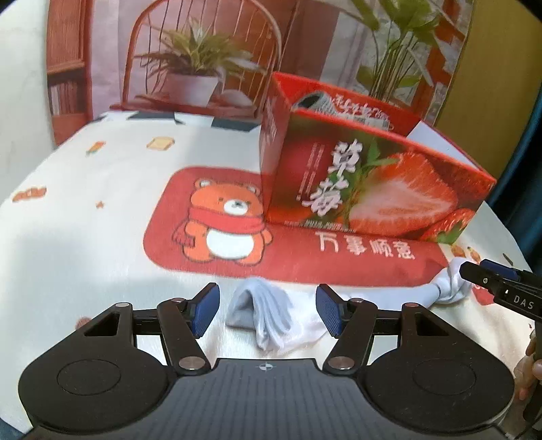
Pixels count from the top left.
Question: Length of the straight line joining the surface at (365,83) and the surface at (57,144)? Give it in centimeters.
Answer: 99.6

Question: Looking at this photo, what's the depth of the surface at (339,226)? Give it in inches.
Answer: 11.0

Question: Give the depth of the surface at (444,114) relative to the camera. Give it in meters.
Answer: 0.572

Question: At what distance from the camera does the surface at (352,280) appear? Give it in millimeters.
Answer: 237

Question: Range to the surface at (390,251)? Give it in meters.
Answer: 0.279

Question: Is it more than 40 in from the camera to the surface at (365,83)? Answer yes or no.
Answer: No

